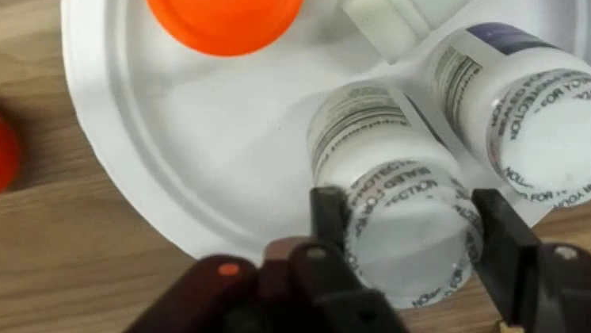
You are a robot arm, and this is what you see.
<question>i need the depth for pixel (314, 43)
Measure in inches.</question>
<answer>around 9.3 in</answer>
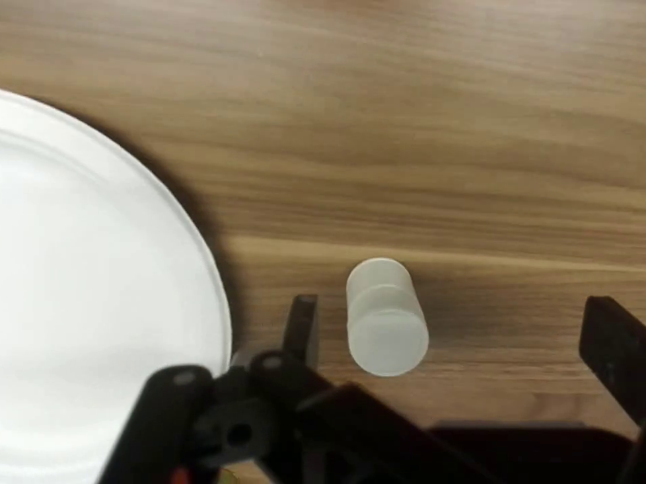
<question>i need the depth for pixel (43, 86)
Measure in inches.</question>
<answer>around 8.6 in</answer>
